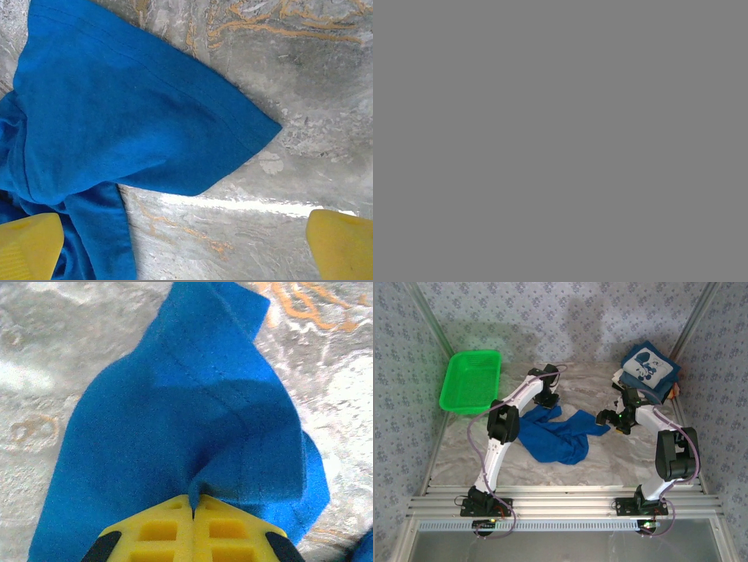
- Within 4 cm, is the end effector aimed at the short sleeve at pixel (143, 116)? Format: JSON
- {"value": true}
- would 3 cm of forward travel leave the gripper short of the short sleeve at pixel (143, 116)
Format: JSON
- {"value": true}
